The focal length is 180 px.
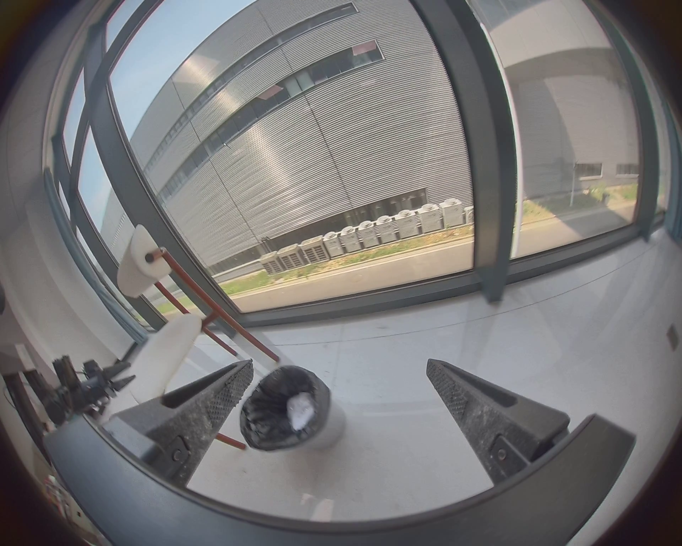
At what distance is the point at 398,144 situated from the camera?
1.637 ft

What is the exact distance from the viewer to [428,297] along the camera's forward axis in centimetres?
75.0

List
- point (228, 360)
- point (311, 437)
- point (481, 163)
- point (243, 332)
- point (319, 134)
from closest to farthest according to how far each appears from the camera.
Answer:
point (311, 437) < point (481, 163) < point (319, 134) < point (243, 332) < point (228, 360)

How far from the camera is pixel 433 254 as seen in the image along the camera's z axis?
2.361 feet

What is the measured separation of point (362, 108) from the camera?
0.446 m

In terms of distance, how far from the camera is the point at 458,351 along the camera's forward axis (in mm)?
550

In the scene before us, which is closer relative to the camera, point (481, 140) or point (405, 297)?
point (481, 140)

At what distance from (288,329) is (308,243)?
50.1cm

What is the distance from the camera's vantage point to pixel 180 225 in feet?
2.662

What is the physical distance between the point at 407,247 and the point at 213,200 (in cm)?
87.6

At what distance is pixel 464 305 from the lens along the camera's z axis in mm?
677

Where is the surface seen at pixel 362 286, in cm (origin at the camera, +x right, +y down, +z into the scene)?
(10.8, 6.2, 87.8)

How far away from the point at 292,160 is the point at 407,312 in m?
0.761

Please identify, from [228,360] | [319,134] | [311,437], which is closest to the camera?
[311,437]

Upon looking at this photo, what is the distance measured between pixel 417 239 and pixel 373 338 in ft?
1.447

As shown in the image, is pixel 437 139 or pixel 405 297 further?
pixel 405 297

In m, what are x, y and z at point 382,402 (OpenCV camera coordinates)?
(0.141, 0.425, 0.522)

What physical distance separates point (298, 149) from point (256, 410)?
821mm

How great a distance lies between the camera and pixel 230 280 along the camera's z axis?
1003 mm

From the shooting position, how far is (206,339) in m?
1.198

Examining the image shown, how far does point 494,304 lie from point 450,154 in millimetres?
596

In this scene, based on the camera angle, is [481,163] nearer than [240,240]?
Yes

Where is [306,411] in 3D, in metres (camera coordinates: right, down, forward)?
(-0.094, 0.392, 0.445)
